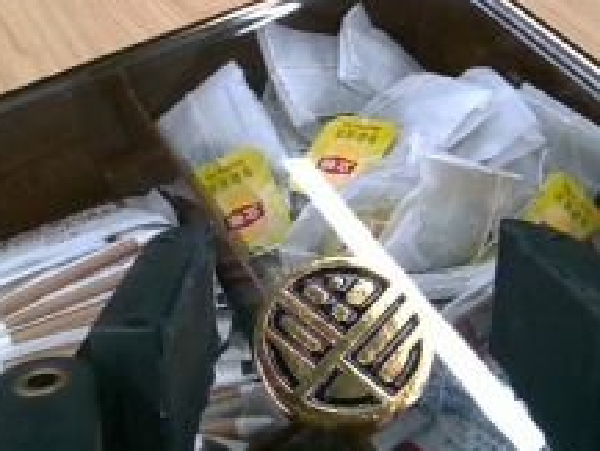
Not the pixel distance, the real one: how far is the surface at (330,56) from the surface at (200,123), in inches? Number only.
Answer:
2.1
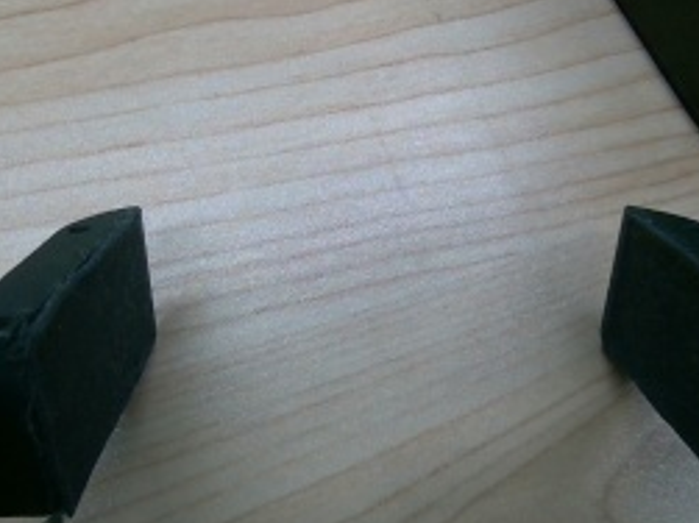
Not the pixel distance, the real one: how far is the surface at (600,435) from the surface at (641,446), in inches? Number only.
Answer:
0.3
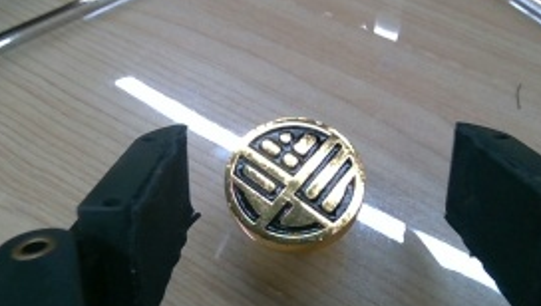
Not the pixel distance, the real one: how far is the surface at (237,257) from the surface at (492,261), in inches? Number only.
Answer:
2.6
